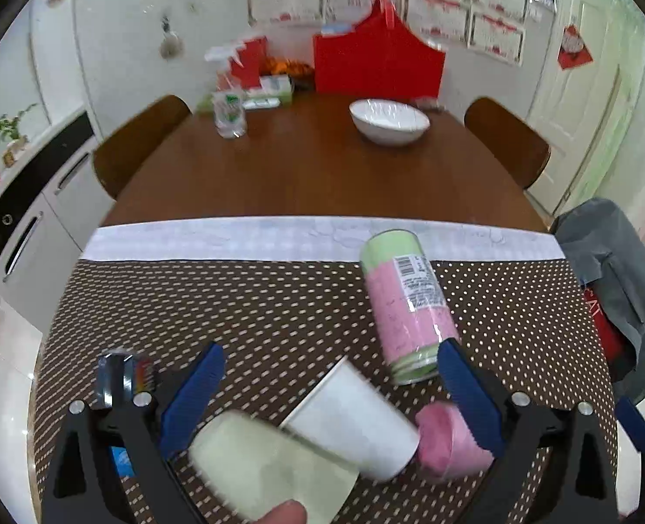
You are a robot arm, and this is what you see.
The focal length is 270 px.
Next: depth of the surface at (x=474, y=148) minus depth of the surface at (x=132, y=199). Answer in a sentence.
Seen from the camera, the surface at (x=474, y=148) lies further off than the surface at (x=132, y=199) by about 13.3 centimetres.
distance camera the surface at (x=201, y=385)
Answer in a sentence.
By my estimate, the surface at (x=201, y=385) is 8.6 centimetres from the camera.
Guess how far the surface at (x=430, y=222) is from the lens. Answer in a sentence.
In camera coordinates, the surface at (x=430, y=222) has a depth of 35.7 centimetres.
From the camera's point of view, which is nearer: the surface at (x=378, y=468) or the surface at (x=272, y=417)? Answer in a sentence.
Of the surface at (x=272, y=417) and the surface at (x=378, y=468), the one nearer the lens is the surface at (x=378, y=468).
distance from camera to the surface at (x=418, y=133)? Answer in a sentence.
The depth of the surface at (x=418, y=133) is 46.8 centimetres.
